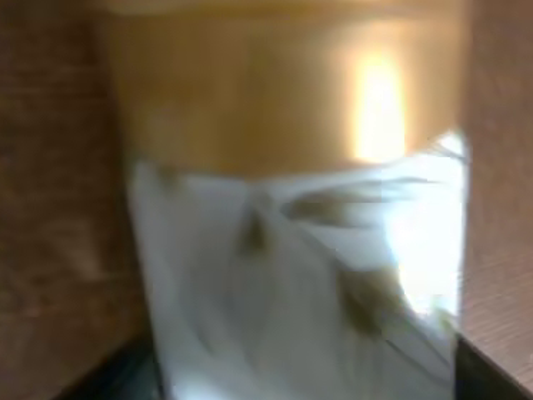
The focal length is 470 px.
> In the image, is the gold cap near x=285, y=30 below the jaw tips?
no
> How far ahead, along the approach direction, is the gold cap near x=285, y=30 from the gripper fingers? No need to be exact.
2cm
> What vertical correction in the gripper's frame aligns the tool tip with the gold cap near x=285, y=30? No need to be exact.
up 6cm
